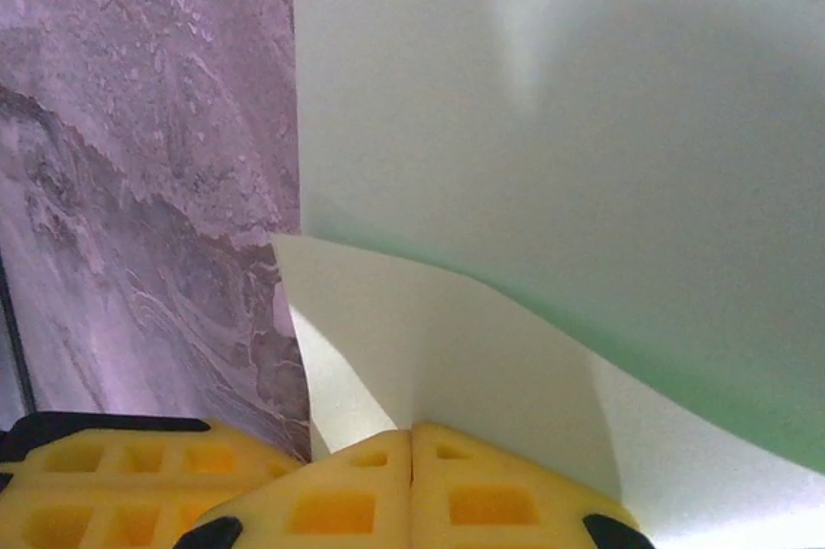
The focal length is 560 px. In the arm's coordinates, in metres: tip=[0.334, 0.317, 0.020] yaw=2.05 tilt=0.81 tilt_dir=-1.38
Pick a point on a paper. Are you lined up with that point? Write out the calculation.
Paper: pixel (408, 343)
Where the gripper would land, going straight down: (421, 449)
Offset right in the image ≈ -0.001 m
Offset up in the image ≈ 0.020 m
Image right, in the arm's axes = (cos(yaw), sin(yaw)) = (cos(2.05), sin(2.05)) = (-0.461, 0.887)
Image up, in the arm's axes = (-sin(yaw), cos(yaw)) = (-0.887, -0.461)
Move = offset right × image right + offset up × image up = -0.001 × (-0.461, 0.887) + 0.020 × (-0.887, -0.461) = (-0.017, -0.010) m
New position = tip + move = (0.334, 0.317) + (-0.017, -0.010) = (0.317, 0.307) m
Distance to move = √((-0.017)² + (-0.010)²) = 0.01972 m
Lined up (within 0.02 m)? 0.01972 < 0.02, so yes
